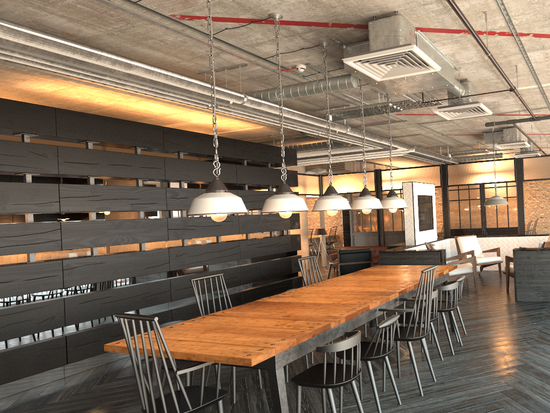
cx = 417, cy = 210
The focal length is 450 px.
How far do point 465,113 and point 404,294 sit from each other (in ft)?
8.39

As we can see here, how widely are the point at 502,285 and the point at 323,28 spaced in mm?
6185

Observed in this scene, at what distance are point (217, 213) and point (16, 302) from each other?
3077 mm

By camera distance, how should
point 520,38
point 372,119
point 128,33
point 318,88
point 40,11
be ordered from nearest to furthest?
point 40,11 → point 128,33 → point 520,38 → point 318,88 → point 372,119

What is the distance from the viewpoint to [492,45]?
4.41 metres

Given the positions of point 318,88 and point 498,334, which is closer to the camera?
point 318,88

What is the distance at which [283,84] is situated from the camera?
5.34 metres

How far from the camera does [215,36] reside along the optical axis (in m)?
3.82

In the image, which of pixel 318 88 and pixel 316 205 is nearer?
pixel 316 205

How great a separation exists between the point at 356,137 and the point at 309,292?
341 centimetres

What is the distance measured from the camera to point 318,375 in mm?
2942

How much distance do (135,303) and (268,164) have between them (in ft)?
10.4

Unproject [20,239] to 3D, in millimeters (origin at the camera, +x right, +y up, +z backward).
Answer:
(-3729, -269, -4208)

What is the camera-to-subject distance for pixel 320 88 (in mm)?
4755

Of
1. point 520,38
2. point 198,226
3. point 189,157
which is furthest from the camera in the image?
point 189,157

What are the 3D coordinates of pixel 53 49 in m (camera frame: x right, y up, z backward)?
(-2.42, 1.08, -2.97)

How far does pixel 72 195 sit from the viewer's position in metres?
4.64

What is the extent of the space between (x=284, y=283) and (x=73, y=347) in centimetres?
335

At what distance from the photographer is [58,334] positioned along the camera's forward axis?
14.8 ft

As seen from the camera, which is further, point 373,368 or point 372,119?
point 372,119

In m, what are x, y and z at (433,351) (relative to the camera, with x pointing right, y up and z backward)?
(0.19, -1.51, -4.80)

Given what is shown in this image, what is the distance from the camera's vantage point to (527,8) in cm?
361

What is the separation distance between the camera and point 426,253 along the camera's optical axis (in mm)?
7663
